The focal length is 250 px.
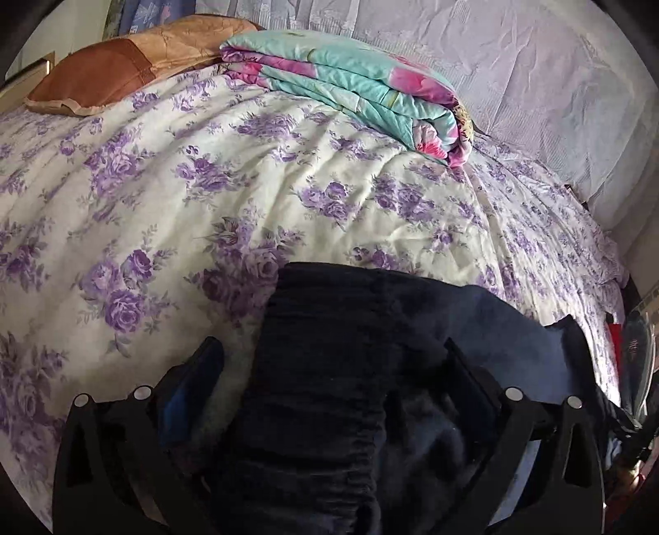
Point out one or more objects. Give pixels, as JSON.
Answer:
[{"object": "pale wall covering", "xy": [515, 62]}, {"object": "brown pillow", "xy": [111, 70]}]

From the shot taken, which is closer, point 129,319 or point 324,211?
point 129,319

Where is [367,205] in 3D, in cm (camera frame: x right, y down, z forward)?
(3.3, -5.3, 20.2)

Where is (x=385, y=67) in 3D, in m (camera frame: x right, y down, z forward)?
(0.082, -0.287, 0.267)

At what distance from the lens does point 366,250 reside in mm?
172

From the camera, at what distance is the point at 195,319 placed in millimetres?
98

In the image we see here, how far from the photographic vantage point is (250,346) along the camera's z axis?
105mm

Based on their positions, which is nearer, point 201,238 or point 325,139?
point 201,238

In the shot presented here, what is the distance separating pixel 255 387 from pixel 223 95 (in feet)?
1.07

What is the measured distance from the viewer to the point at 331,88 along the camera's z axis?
29.9 cm

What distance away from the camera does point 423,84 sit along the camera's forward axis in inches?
10.40

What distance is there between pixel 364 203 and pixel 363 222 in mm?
24

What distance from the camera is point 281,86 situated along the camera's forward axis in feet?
1.01

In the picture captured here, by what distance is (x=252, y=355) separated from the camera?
0.10 meters

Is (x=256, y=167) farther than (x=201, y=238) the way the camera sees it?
Yes

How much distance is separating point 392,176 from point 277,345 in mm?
209

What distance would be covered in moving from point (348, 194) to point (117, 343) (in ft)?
0.62

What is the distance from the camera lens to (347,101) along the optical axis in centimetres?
30.5
